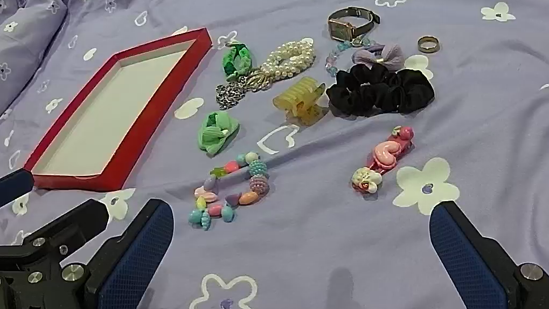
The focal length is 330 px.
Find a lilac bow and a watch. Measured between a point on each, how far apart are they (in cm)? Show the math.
Lilac bow: pixel (389, 56), depth ≈ 31.0 cm
Watch: pixel (339, 29), depth ≈ 38.1 cm
Offset across the image ≈ 5.9 cm
Depth offset = 38.1 - 31.0 = 7.1 cm
Straight-line distance = sqrt(offset across the image^2 + depth offset^2) = sqrt(5.9^2 + 7.1^2) = 9.2 cm
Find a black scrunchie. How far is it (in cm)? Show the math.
Position in the image: (366, 88)
Opposite edges: (327, 89), (433, 89)
Size in pixels = 433 - 327 = 106 px
True size ≈ 9.2 cm
Distance = focal length * true size / size in pixels = 330 * 9.2 / 106 = 28.6 cm
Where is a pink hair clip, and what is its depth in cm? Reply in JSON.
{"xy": [366, 180], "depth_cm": 21.0}
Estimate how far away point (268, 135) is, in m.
0.29
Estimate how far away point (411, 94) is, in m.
0.25
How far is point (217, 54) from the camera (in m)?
0.46
